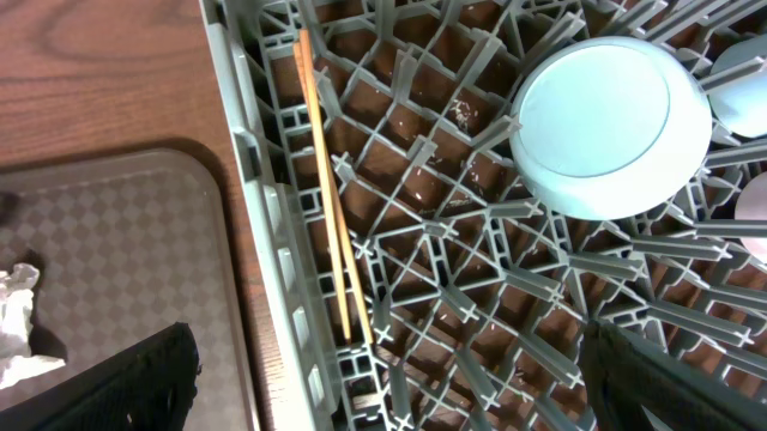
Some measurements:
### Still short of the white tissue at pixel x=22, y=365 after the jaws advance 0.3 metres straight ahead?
nope

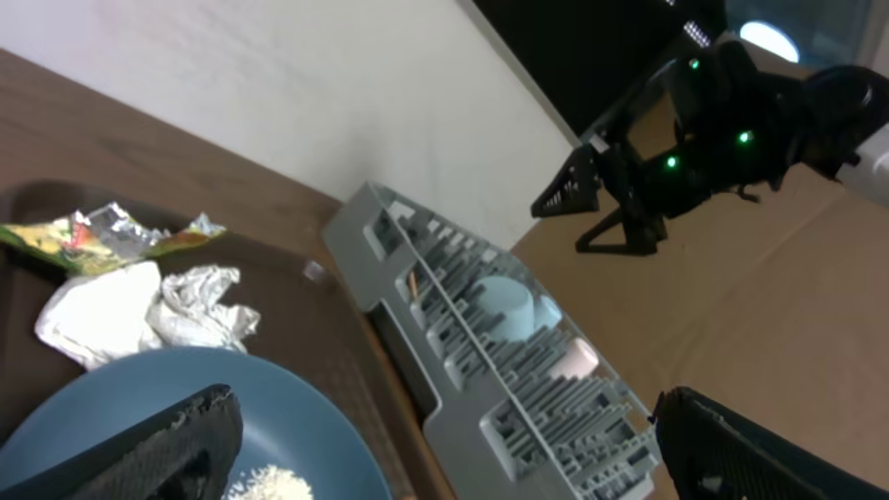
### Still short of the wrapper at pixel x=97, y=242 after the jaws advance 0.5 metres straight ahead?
nope

